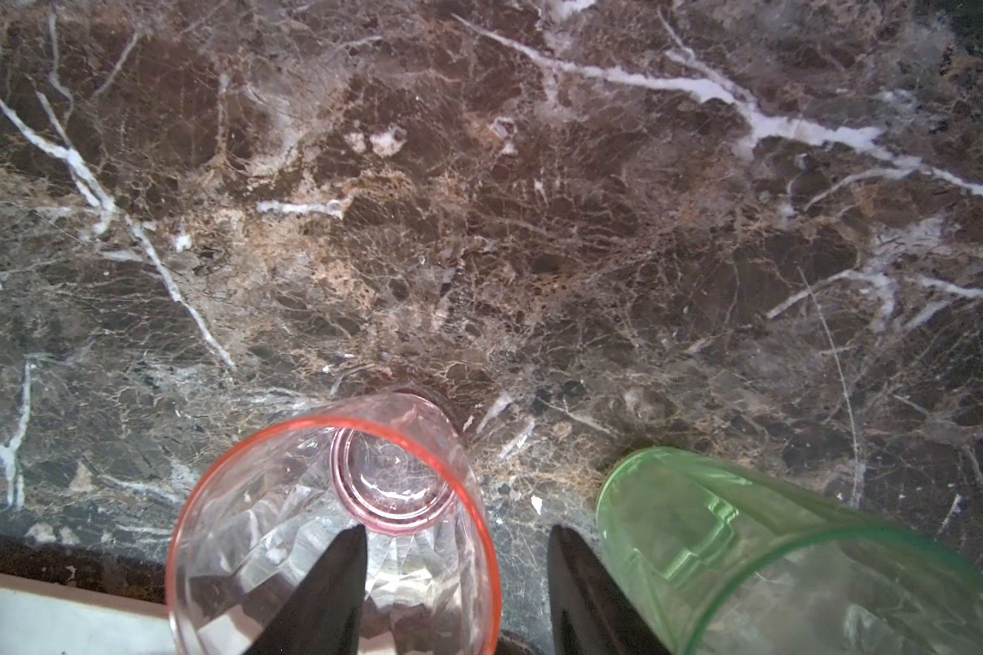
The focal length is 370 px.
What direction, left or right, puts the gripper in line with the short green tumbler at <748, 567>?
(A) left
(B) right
(B) right

